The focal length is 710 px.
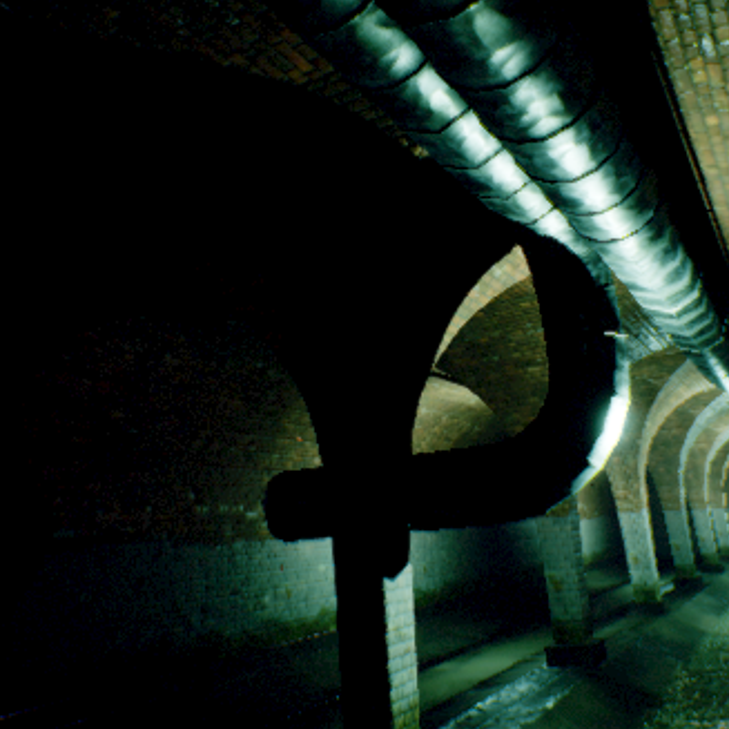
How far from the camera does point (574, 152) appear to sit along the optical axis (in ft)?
10.9

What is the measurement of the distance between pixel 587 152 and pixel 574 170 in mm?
141

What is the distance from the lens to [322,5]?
2738 millimetres

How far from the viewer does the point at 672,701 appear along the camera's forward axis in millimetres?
8621

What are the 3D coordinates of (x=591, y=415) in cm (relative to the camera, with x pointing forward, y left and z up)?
(528, -169, -35)

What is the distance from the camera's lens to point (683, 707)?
8.36 metres

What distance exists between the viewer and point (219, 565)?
11.2 m

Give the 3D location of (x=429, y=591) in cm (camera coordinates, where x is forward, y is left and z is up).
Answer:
(1664, -148, -497)

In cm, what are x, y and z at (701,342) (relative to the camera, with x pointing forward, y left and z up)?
(740, -356, 27)

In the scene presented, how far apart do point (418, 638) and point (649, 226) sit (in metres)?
12.0

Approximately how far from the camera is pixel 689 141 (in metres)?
5.13

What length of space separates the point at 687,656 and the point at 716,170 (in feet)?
27.0

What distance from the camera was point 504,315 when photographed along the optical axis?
29.8 feet

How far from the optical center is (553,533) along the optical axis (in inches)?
388

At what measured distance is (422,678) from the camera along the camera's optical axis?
12.1 m
